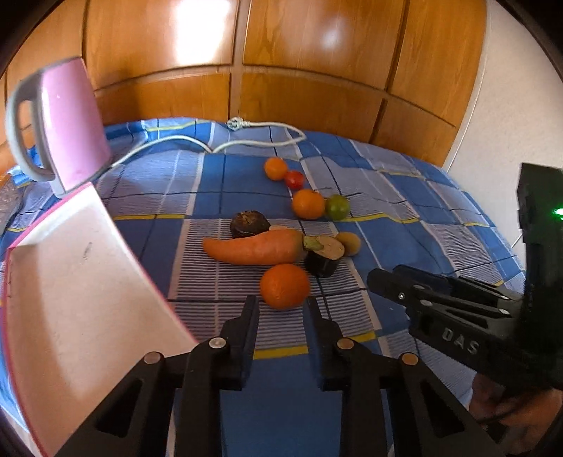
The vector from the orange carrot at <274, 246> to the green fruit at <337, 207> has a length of 5 in.
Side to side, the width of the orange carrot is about 1 in.
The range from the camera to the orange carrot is 7 in.
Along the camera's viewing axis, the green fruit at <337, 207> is 10 in out.
